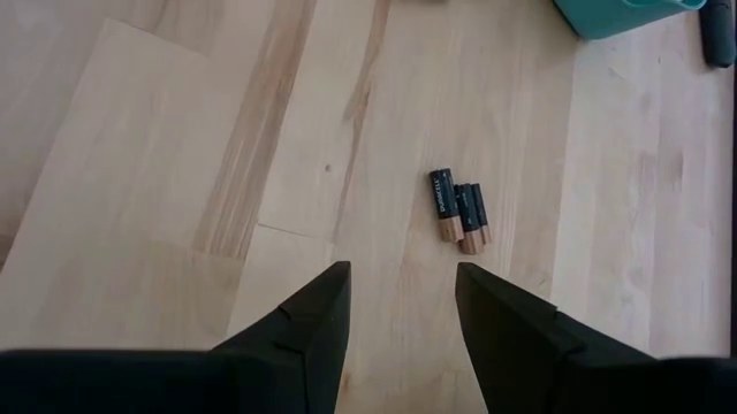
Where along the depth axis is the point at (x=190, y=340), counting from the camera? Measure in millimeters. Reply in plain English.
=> 182 mm from the camera.
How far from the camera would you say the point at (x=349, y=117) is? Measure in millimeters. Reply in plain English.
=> Approximately 232 mm.
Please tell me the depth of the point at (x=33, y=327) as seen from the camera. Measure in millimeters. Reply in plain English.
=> The camera is 156 mm from the point at (x=33, y=327).
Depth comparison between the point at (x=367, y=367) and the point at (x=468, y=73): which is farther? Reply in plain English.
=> The farther one is the point at (x=468, y=73).
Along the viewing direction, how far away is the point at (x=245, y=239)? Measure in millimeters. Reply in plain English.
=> Its depth is about 198 mm.
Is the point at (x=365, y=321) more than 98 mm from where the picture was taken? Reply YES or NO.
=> YES.
